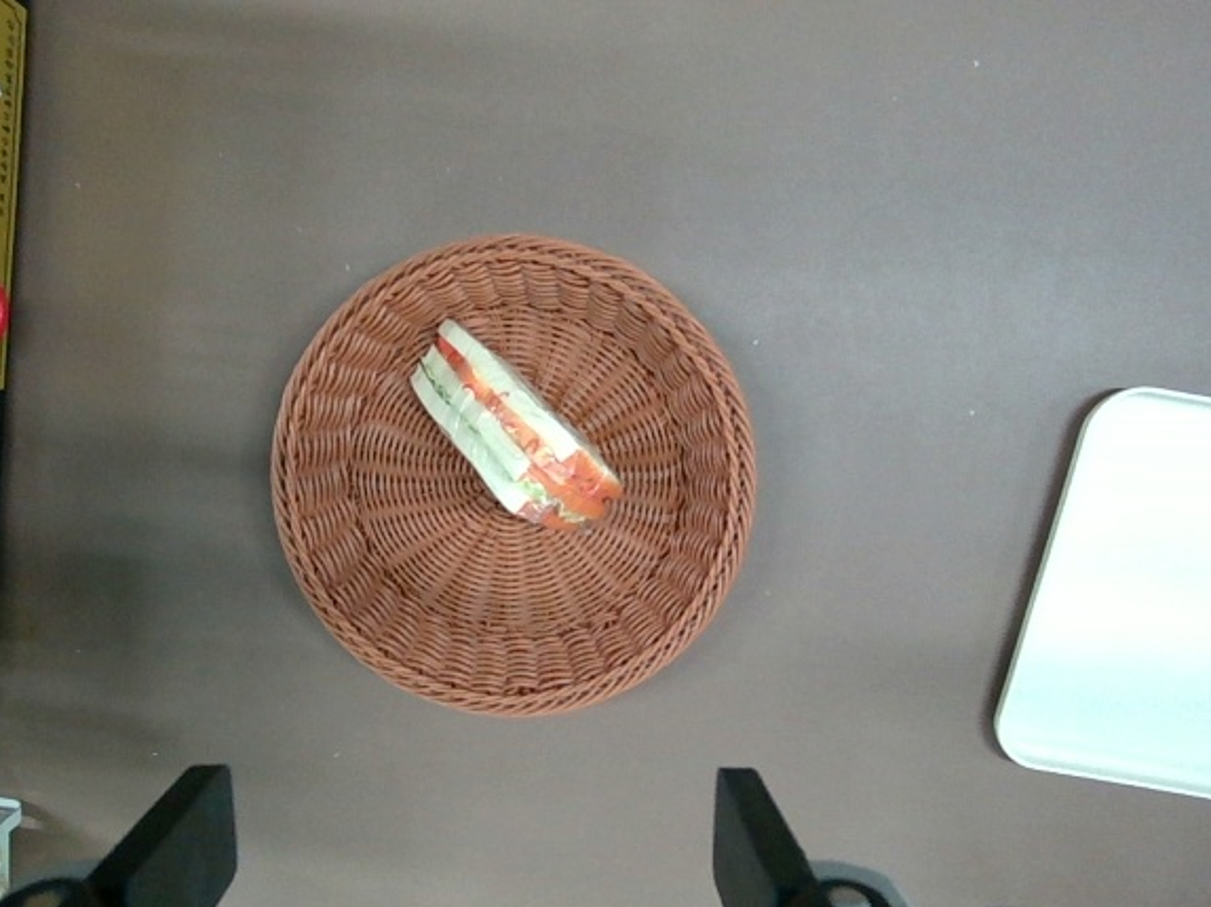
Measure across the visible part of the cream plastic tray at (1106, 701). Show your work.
True span ≈ 26.2 cm
Edge pixels: (1103, 403), (1103, 779)
Span in pixels = 779 - 403 = 376 px
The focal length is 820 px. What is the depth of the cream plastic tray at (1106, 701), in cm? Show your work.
Distance from the camera = focal length × true span / span in pixels = 820 × 26.2 / 376 = 57.1 cm
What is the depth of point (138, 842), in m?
0.120
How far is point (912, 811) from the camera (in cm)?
58.4
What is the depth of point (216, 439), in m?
0.552
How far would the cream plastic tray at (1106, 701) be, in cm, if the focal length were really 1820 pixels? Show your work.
Distance from the camera = focal length × true span / span in pixels = 1820 × 26.2 / 376 = 126.8 cm
